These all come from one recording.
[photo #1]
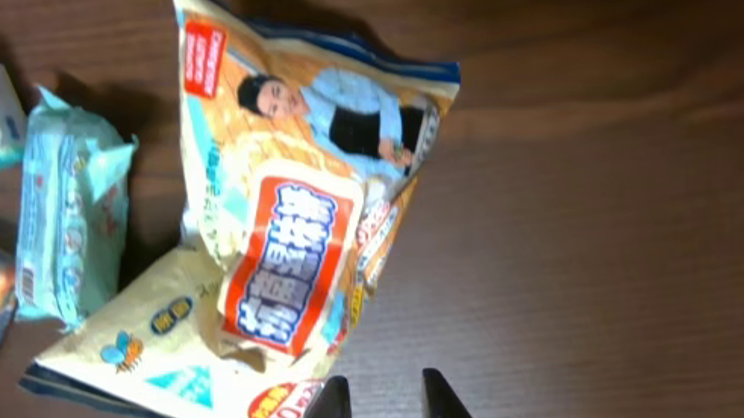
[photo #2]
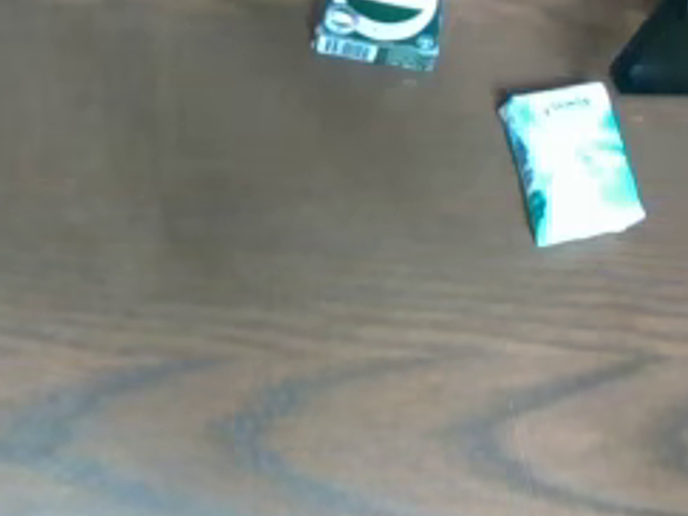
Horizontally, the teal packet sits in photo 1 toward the left.
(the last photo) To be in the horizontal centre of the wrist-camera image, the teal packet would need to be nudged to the left.
